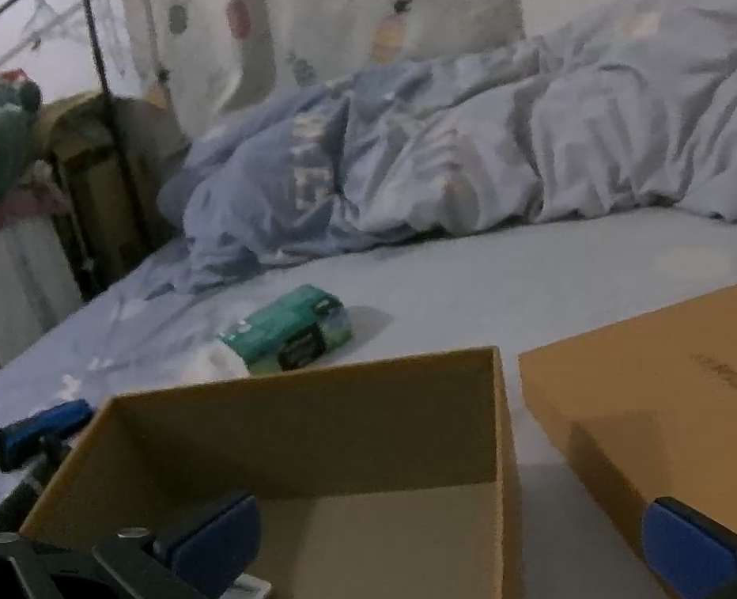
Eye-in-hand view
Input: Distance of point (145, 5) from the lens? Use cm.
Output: Somewhere near 151.6 centimeters.
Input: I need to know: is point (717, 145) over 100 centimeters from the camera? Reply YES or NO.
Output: NO
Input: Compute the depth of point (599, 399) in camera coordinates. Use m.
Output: It's about 0.383 meters away.
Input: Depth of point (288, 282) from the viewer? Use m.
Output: Roughly 0.899 meters.
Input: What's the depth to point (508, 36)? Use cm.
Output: Roughly 124.7 centimeters from the viewpoint.
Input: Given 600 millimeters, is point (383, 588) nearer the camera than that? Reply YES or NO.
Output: YES
